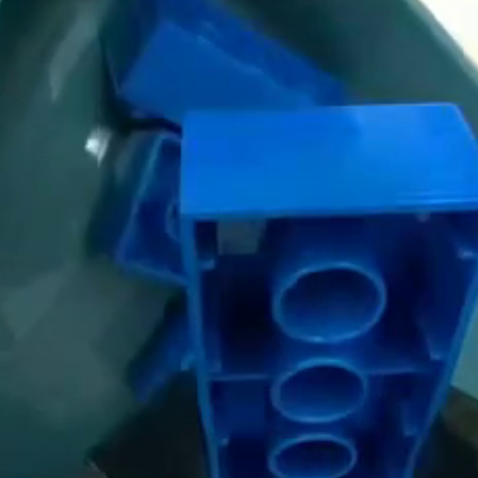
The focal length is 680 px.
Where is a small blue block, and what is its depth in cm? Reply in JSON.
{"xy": [136, 229], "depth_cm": 15.4}
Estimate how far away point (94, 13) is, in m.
0.162
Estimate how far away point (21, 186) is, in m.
0.164
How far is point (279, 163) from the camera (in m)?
0.068
